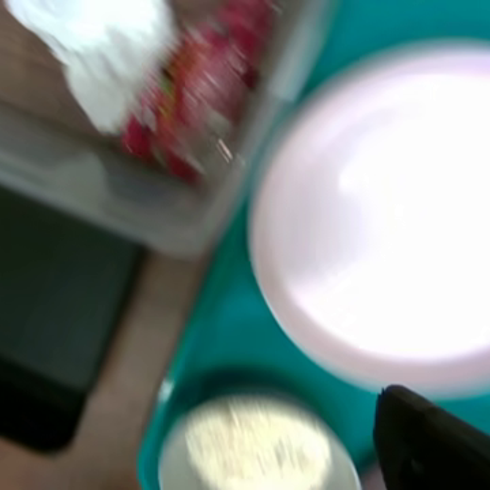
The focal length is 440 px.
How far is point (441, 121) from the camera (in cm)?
23.8
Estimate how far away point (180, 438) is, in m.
0.298
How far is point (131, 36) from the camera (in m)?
0.238
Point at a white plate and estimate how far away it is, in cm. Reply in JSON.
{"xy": [434, 238], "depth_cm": 25.6}
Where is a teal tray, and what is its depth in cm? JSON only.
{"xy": [237, 354], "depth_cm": 30.2}
